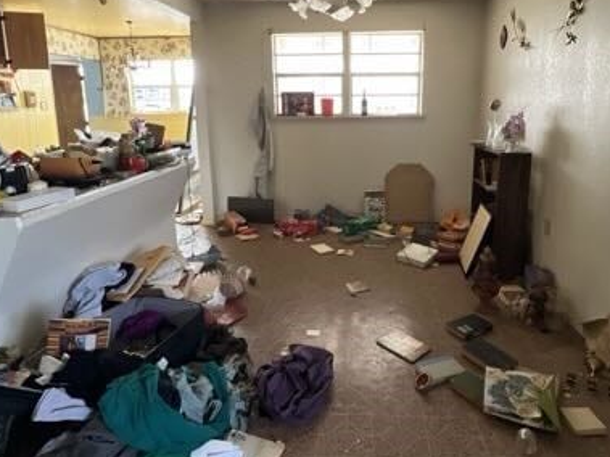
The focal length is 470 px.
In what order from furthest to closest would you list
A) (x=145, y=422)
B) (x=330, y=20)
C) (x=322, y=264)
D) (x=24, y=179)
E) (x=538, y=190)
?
(x=330, y=20)
(x=322, y=264)
(x=538, y=190)
(x=24, y=179)
(x=145, y=422)

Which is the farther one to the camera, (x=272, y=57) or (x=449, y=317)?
(x=272, y=57)

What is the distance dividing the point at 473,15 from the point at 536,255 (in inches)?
109

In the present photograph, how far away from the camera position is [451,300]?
335 cm

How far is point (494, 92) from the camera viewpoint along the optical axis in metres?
4.47

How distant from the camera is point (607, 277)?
2455 millimetres

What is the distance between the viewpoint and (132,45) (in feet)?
23.0

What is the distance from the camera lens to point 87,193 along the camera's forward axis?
2.51 m

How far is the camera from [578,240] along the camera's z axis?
279 centimetres

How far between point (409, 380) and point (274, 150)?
346cm

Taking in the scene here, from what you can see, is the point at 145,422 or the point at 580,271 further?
the point at 580,271

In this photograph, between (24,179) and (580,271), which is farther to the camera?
(580,271)

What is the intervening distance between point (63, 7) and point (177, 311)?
375cm

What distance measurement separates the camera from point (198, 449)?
6.05ft

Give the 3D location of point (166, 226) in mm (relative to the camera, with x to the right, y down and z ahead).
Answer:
(-1117, -24, 3945)

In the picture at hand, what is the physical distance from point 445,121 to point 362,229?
1.50 m

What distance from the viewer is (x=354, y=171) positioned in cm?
530

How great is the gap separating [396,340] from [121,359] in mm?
1510

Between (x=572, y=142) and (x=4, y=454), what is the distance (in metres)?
3.26

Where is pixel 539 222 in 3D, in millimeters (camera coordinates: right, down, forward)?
(1742, -43, 3375)

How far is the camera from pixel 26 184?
90.6 inches

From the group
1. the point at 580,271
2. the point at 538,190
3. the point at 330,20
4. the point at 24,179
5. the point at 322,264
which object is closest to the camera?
the point at 24,179

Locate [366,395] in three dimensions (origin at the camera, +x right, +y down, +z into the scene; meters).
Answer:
(0.31, 0.81, 2.32)
